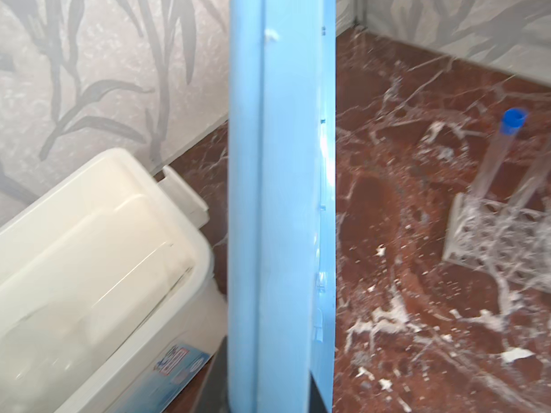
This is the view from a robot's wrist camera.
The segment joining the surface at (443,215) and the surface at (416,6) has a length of 49.3 cm.
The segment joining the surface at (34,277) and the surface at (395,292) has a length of 45.0 cm.
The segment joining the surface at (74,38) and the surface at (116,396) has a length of 44.5 cm.
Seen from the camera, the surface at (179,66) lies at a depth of 54.4 cm.
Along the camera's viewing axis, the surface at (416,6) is 65.3 cm out.
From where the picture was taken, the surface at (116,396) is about 26.8 cm away.
